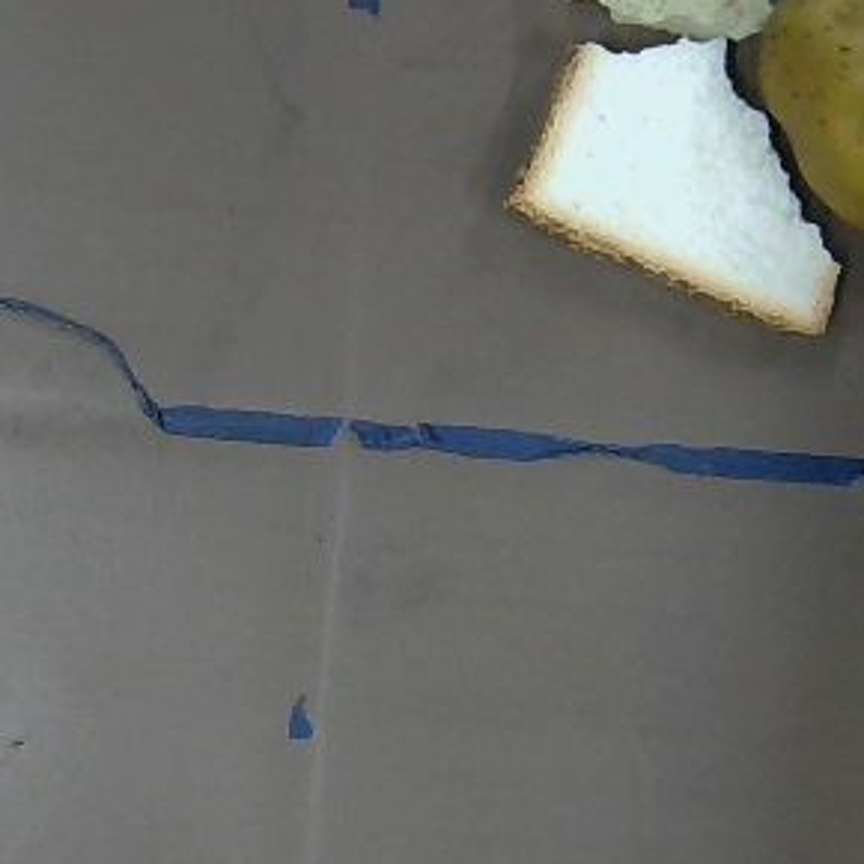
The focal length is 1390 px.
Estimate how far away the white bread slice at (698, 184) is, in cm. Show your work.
Real span ≈ 6.1 cm
Edges: (661, 276), (735, 94)
Span in the image = √((735 − 661)² + (276 − 94)²) = 196 px
Depth = focal length × real span ÷ span in the image = 1390 × 6.1 ÷ 196 = 43.3 cm
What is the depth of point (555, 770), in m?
0.461
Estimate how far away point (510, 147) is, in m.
0.447
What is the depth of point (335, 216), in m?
0.446
